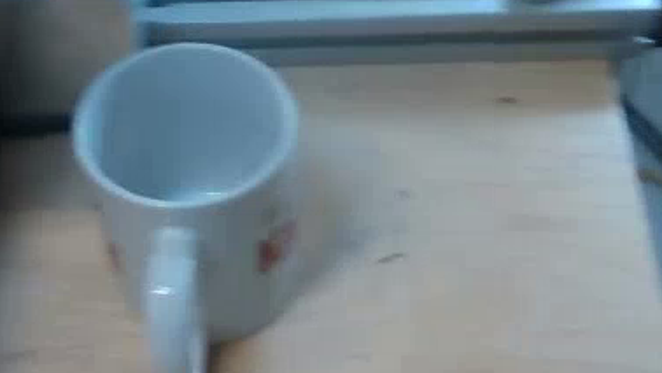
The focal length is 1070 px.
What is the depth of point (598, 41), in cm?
50.6
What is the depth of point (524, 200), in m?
0.471
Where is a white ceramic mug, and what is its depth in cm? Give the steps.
Location: (186, 128)
Endpoints: (157, 48), (255, 327)
Size in the image = sqrt((255 - 157)^2 + (327 - 48)^2) = 296 px
Real size: about 11.8 cm
Distance = focal length * real size / size in the image = 1070 * 11.8 / 296 = 42.7 cm
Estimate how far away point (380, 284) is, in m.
0.454
